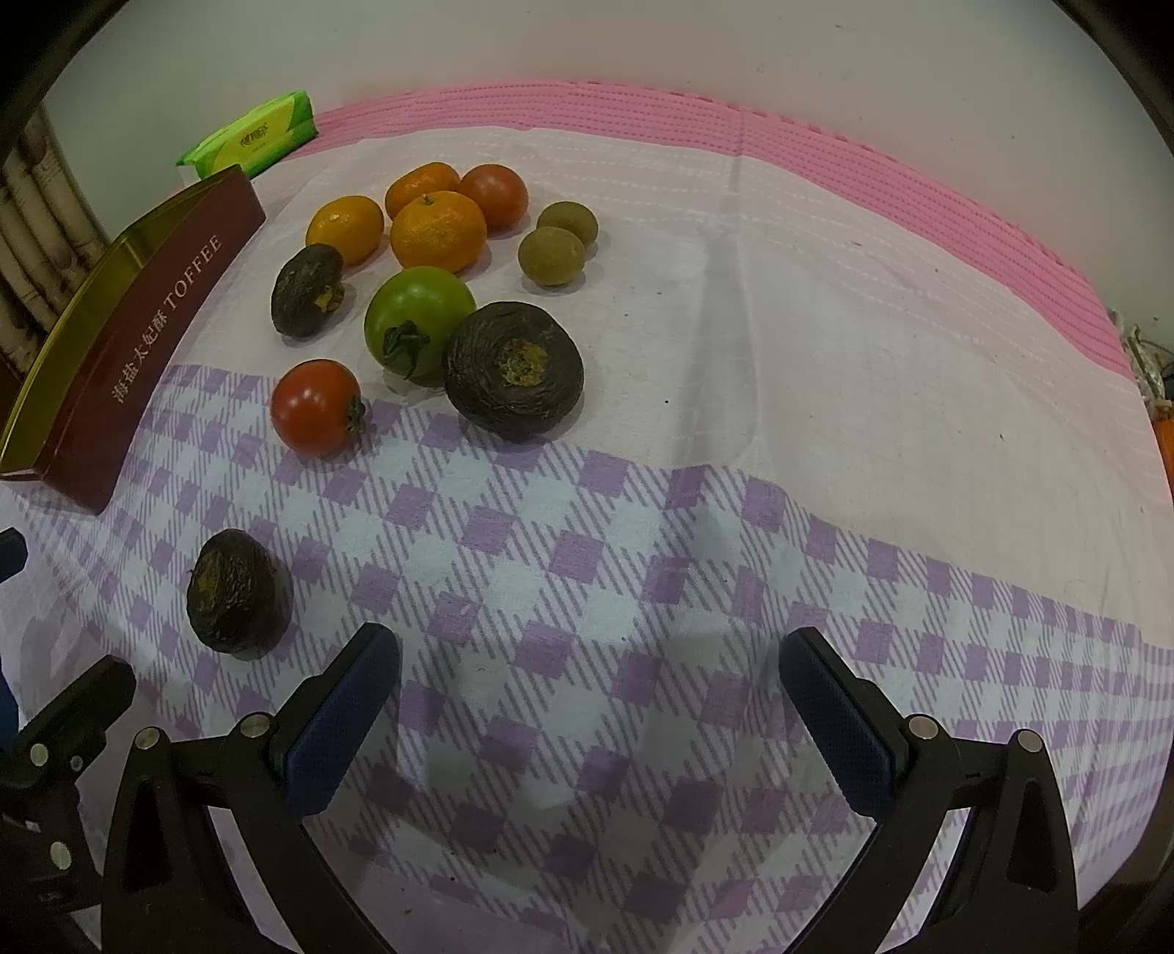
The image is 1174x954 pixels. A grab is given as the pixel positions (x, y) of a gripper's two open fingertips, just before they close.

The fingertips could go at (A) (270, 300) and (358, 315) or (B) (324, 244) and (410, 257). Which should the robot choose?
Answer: A

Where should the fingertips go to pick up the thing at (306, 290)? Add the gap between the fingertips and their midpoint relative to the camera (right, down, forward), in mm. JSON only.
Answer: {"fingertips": [[265, 310], [370, 296]], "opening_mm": 60, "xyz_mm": [-118, -84, 155]}

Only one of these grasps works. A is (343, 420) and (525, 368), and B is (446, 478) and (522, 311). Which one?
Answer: B

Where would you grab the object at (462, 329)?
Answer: [[421, 409], [616, 371]]

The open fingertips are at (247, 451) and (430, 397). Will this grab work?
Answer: Yes

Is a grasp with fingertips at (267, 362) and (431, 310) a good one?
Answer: No

